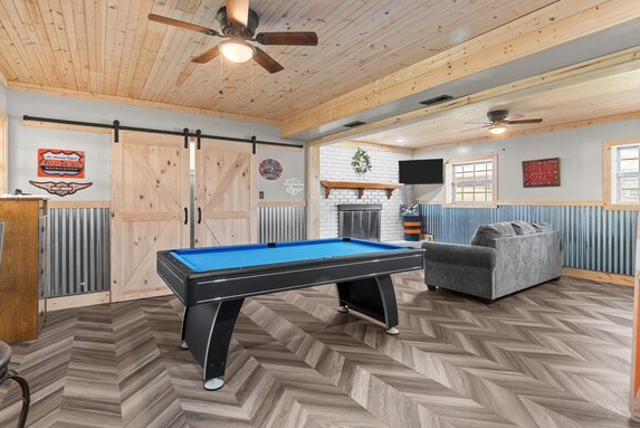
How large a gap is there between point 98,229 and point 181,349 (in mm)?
2355

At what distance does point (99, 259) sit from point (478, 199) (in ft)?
23.0

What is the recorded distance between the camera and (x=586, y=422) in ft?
6.69

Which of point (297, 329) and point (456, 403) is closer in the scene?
point (456, 403)

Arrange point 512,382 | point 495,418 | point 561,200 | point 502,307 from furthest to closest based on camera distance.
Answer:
point 561,200 > point 502,307 > point 512,382 > point 495,418

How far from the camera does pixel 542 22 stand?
2456 mm

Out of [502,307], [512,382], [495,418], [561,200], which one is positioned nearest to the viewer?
[495,418]

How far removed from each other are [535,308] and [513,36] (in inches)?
121

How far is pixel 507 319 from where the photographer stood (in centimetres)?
377

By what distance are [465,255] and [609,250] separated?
276cm

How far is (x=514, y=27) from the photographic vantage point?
2.61m

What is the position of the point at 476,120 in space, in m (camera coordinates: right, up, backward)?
(2.67, 1.61, -5.90)

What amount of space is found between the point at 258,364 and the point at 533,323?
283cm

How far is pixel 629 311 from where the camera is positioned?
13.1 ft

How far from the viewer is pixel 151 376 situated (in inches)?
101

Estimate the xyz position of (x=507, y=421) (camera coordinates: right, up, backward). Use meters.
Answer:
(1.09, -1.20, -2.05)

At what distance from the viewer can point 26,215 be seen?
3.21 metres

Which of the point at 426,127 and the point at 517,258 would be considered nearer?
the point at 517,258

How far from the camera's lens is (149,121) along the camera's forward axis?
4699mm

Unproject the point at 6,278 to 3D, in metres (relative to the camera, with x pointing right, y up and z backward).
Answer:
(-2.83, -0.58, -3.13)

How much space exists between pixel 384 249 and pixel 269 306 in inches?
65.0

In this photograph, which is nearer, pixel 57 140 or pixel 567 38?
pixel 567 38

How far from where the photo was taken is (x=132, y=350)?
2.99m
